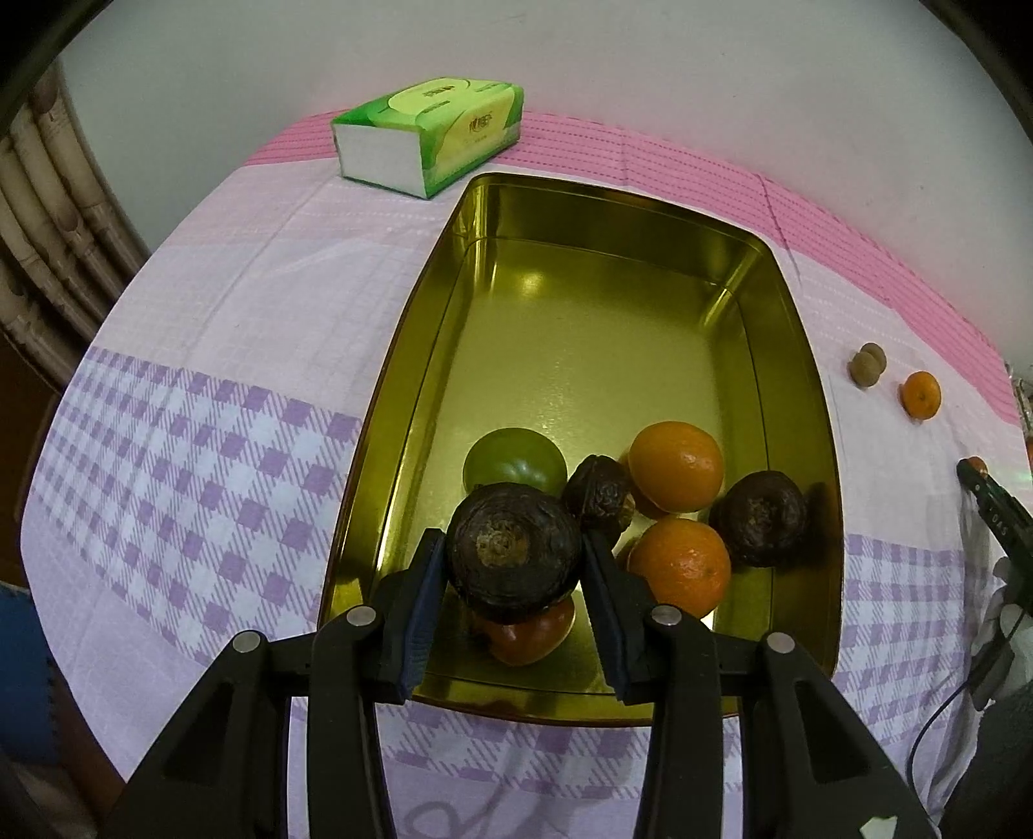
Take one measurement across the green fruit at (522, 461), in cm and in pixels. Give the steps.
Real span ≈ 3.5 cm
Edges: (465, 459), (564, 463)
Span in the image = √((564 − 465)² + (463 − 459)²) = 99 px
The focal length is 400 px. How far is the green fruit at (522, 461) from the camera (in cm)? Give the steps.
Distance = focal length × real span ÷ span in the image = 400 × 3.5 ÷ 99 = 14.1 cm
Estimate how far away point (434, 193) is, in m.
0.24
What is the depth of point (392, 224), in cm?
23.2
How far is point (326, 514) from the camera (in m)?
0.15
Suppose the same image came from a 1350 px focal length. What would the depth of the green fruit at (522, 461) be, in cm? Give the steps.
Distance = focal length × real span ÷ span in the image = 1350 × 3.5 ÷ 99 = 47.7 cm
